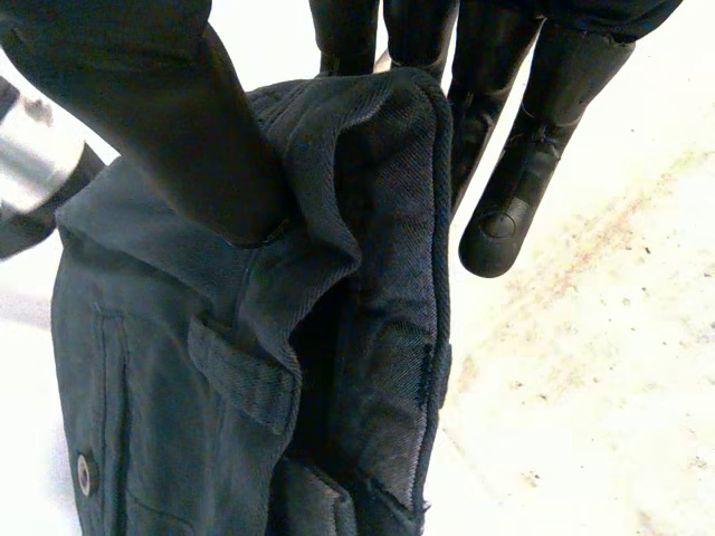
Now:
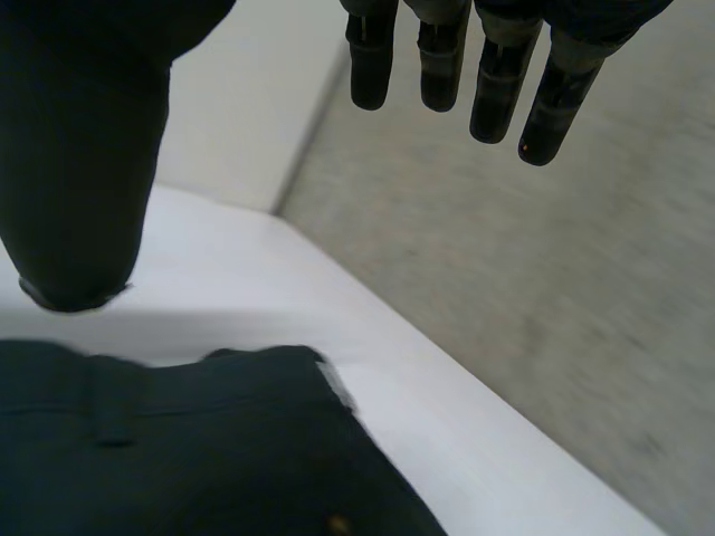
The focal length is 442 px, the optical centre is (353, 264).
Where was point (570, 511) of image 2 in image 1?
[461, 519]
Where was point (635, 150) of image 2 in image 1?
[584, 246]
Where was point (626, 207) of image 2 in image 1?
[565, 290]
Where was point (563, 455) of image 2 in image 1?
[468, 472]
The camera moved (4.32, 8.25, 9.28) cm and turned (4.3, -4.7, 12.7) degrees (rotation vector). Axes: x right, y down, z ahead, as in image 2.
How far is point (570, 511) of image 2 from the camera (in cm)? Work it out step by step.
In image 1: (461, 519)
Lens distortion: small
Corrected for the turn = (461, 519) rotated by (-4.3, 4.7, -12.7) degrees = (568, 536)
Disparity in y = 536 - 511 = 25 px
Pixels from centre = 536 - 264 = 272 px
Depth = (focal length * move down - pixels from centre * move ahead) / disparity = (442 * 8.25 - 272 * 9.28) / 25 = (3646.5 - 2524.16) / 25 = 1122.34 / 25 = 44.9 cm
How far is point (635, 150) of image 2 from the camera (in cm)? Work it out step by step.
In image 1: (584, 246)
Lens distortion: small
Corrected for the turn = (584, 246) rotated by (-4.3, 4.7, -12.7) degrees = (624, 222)
Disparity in y = 222 - 150 = 72 px
Pixels from centre = 222 - 264 = -42 px
Depth = (focal length * move down - pixels from centre * move ahead) / disparity = (442 * 8.25 - (-42) * 9.28) / 72 = (3646.5 - (-389.76)) / 72 = 4036.26 / 72 = 56.1 cm
